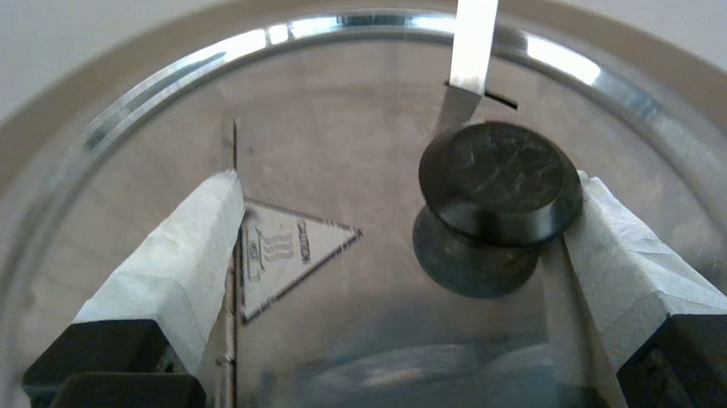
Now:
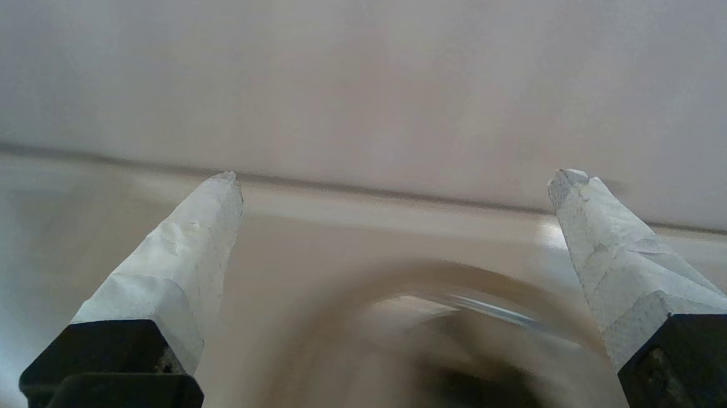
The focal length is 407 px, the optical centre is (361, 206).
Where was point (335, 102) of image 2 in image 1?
out of view
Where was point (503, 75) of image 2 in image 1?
out of view
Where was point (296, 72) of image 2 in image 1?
out of view
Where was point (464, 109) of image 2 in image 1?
out of view
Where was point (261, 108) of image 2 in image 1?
out of view
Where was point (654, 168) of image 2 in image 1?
out of view
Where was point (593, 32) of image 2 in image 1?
out of view
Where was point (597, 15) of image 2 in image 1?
out of view
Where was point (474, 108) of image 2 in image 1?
out of view
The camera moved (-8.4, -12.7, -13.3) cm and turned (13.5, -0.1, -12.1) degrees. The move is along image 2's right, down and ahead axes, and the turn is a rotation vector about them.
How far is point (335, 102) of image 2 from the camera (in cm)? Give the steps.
Match in image 1: out of view, so can't triangulate
Estimated depth ≈ 34.8 cm
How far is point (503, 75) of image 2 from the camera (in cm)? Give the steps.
Match in image 1: out of view, so can't triangulate
Estimated depth ≈ 32.2 cm
